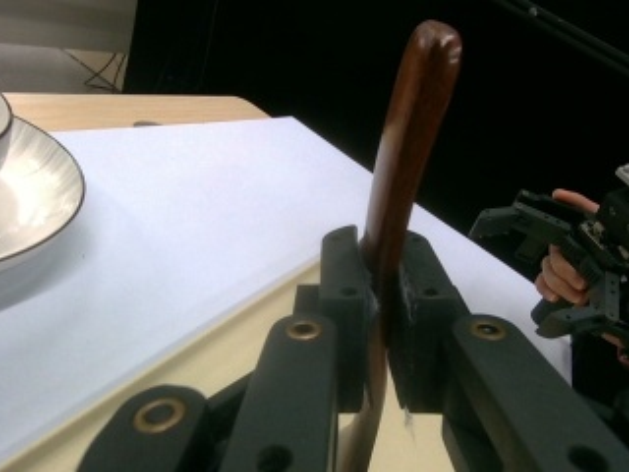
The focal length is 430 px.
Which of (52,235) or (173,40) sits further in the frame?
(173,40)

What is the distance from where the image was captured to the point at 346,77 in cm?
130.0

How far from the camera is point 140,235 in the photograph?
1.038 feet

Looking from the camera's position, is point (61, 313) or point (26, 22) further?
point (26, 22)

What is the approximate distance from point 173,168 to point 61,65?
1885 mm

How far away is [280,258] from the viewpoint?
37.1 centimetres

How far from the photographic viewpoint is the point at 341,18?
49.84 inches

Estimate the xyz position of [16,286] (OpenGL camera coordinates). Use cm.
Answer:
(-16.4, -2.8, -23.9)

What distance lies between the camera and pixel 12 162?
0.965 feet

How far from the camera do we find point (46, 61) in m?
1.839

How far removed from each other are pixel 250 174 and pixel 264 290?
0.640ft

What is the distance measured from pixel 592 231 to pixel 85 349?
0.374 meters

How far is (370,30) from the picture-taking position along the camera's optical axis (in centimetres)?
123.0

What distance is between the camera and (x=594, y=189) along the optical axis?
106.6 centimetres

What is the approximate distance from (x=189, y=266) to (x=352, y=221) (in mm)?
230

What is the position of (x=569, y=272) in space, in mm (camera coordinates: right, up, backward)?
(218, -31, -355)

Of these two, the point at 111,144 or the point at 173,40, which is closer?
the point at 111,144

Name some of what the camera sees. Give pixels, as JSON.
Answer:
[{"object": "handle", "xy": [409, 148]}]
